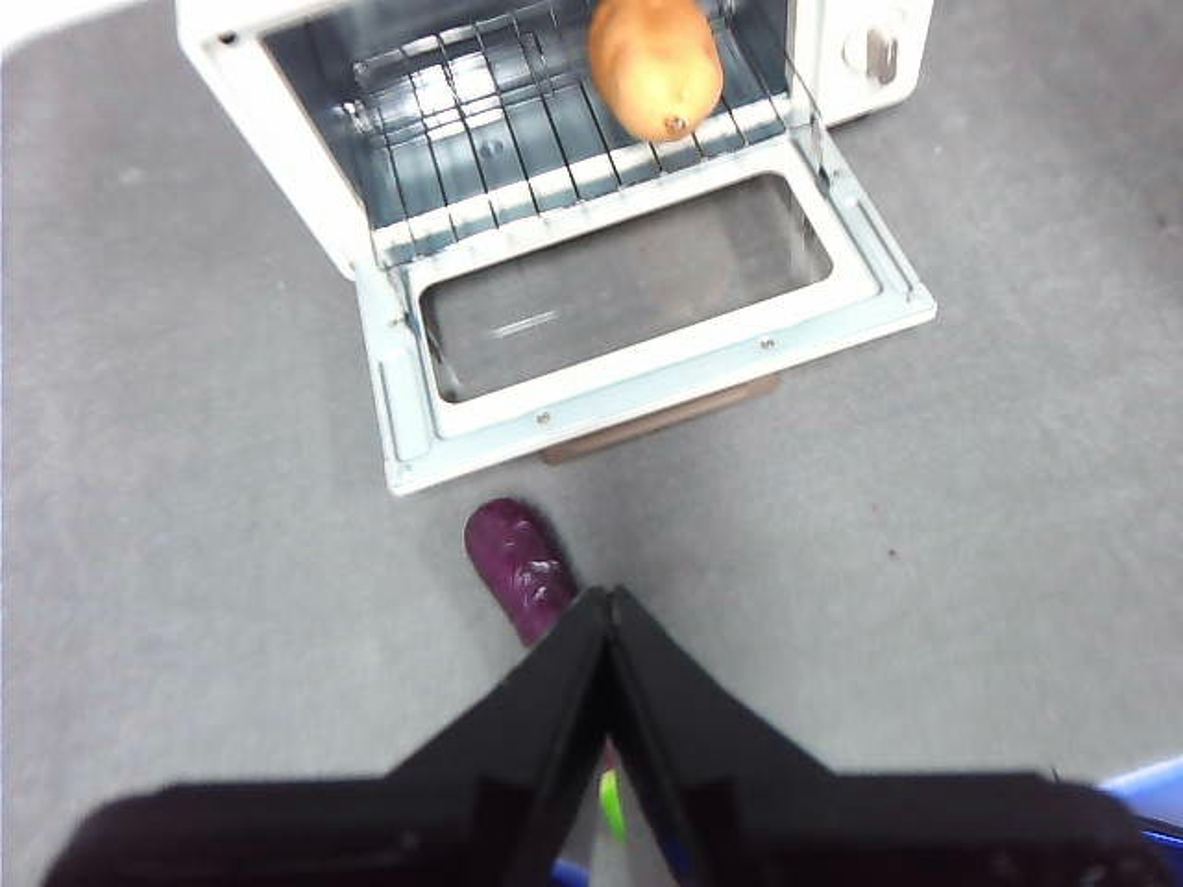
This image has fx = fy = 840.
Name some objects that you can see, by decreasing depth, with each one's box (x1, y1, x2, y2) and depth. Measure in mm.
white toaster oven: [177, 0, 935, 493]; 535 mm
purple eggplant: [464, 499, 577, 647]; 414 mm

